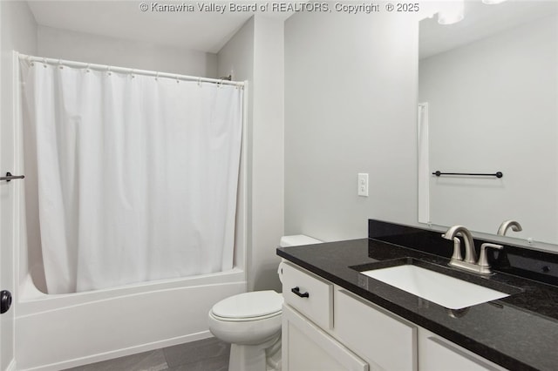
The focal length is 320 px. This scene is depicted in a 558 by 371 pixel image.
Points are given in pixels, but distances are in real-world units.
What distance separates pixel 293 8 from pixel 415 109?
138cm

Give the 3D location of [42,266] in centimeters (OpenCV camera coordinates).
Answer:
(-161, 55, 219)

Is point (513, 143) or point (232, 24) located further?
point (232, 24)

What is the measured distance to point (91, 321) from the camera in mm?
2074

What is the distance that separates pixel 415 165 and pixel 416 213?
0.73 feet

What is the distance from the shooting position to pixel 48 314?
1.95 meters

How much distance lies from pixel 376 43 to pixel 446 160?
0.75m

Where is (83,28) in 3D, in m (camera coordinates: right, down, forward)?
(-1.64, -1.32, 2.71)

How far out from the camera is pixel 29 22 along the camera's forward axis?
91.4 inches

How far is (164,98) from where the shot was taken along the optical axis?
236cm

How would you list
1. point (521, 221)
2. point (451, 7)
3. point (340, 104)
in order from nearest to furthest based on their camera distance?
point (521, 221) < point (451, 7) < point (340, 104)

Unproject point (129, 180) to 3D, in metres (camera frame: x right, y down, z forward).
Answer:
(-1.05, -0.03, 2.25)

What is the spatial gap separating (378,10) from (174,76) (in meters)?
1.47

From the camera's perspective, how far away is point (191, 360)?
2.09m

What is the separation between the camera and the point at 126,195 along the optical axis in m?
2.25

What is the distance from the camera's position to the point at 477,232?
1.23 m

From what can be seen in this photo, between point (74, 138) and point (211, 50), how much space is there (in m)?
1.66

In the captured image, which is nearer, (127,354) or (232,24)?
(127,354)

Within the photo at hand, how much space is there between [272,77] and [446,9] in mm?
1408

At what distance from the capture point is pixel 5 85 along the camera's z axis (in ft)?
5.78

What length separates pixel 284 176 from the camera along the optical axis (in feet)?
8.52

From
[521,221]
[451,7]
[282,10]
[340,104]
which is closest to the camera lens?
[521,221]

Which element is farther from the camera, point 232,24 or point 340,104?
point 232,24
